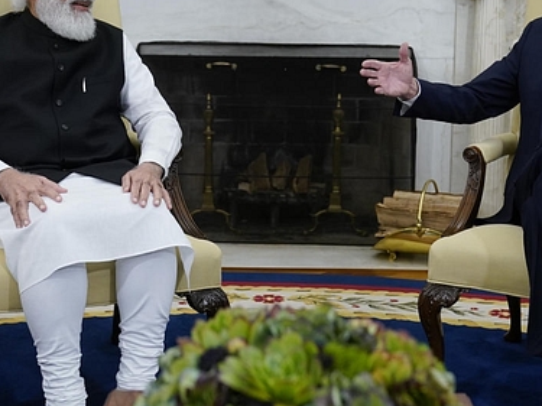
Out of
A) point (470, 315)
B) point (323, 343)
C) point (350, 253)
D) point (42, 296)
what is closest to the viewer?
point (323, 343)

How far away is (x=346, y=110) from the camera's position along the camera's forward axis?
5.00 metres

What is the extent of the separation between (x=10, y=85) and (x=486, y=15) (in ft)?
8.70

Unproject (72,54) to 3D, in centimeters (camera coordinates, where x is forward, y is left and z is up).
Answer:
(283, 52, 39)

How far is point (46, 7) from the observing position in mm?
2815

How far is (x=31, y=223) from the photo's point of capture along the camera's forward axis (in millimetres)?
2438

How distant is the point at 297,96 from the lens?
5.00m

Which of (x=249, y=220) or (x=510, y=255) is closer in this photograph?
(x=510, y=255)

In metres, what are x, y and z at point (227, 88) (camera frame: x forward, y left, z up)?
(5.01, 0.20, 0.54)

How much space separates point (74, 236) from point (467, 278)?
0.94 m

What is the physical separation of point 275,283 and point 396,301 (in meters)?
0.53

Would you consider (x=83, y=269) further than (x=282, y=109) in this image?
No

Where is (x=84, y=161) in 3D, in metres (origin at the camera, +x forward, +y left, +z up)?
(2.78, 0.48, 0.11)

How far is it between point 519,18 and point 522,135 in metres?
2.16

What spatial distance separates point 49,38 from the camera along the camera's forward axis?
2.83 m

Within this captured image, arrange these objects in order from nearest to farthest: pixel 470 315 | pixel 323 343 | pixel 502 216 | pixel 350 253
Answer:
pixel 323 343
pixel 502 216
pixel 470 315
pixel 350 253

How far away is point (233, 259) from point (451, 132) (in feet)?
4.02

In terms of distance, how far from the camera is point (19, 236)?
2.44 meters

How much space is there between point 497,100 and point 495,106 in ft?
0.06

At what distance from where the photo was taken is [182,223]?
275 centimetres

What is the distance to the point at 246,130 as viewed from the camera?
5064 millimetres

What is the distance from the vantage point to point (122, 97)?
9.66 feet
